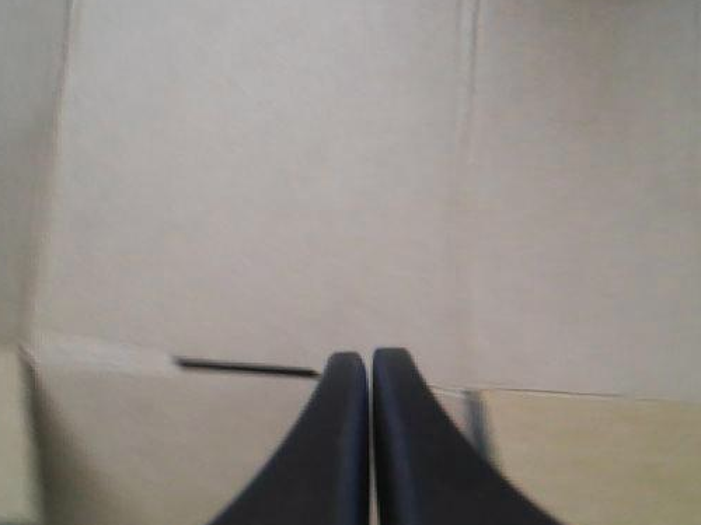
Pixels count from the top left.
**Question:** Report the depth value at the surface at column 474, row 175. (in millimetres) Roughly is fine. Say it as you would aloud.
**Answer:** Three hundred twenty-four millimetres.

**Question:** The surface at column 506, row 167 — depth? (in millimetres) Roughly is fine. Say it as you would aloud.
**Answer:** Three hundred twenty-two millimetres.

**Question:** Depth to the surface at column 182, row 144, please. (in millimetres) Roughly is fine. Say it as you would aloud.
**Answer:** Three hundred fifty millimetres.

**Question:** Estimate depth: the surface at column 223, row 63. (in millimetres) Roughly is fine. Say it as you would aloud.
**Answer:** Three hundred fifty-eight millimetres.

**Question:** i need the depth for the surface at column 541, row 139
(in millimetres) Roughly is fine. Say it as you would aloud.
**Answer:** Three hundred twenty-four millimetres.

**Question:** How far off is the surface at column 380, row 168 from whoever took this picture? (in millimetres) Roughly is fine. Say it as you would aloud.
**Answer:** Three hundred thirty-one millimetres.

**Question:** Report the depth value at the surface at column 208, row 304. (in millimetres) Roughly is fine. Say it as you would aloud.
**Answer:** Three hundred twenty-six millimetres.

